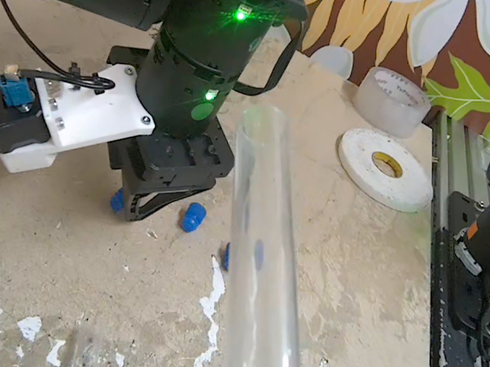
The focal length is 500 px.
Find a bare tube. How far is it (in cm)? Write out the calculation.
Pixel: (258, 323)
Endpoints: (221, 343), (296, 340)
Apparent span = √((296 - 221)² + (343 - 340)²) = 75 px
Physical span ≈ 1.4 cm
Depth = focal length × physical span / apparent span = 500 × 1.4 / 75 = 9.3 cm
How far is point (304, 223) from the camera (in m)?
0.480
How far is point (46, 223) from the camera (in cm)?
36.7
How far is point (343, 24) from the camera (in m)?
0.777
